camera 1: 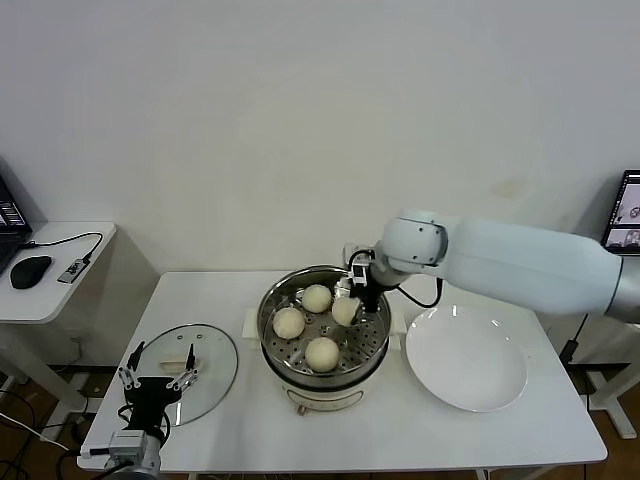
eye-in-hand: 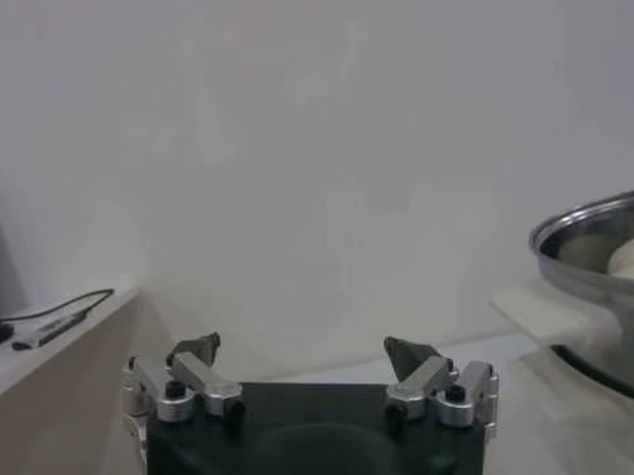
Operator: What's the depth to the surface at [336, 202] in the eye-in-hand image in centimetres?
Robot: 63.6
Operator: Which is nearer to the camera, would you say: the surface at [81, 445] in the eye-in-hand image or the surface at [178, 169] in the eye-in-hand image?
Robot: surface at [178, 169] in the eye-in-hand image
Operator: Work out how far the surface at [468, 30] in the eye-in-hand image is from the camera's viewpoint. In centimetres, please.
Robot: 59.5
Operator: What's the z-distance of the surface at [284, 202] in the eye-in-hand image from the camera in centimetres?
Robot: 63.8
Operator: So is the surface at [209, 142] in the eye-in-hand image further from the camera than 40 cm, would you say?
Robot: Yes
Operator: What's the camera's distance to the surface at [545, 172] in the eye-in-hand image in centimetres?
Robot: 62.0
